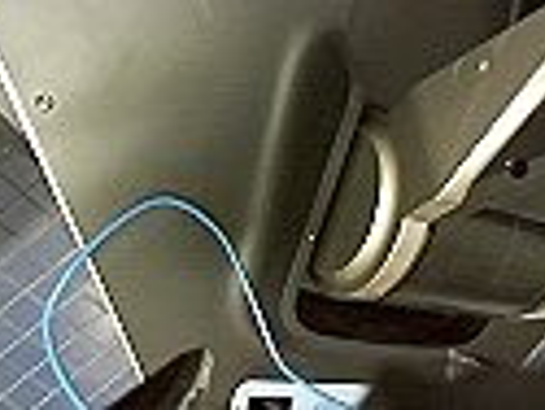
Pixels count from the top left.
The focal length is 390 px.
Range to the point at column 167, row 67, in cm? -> 24.7
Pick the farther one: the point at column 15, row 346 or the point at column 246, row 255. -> point at column 15, row 346
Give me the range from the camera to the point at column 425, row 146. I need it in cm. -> 21.5
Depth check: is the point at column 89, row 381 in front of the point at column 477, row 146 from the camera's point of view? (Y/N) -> N.
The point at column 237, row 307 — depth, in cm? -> 28.2
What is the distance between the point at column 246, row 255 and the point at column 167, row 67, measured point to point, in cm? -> 13.5
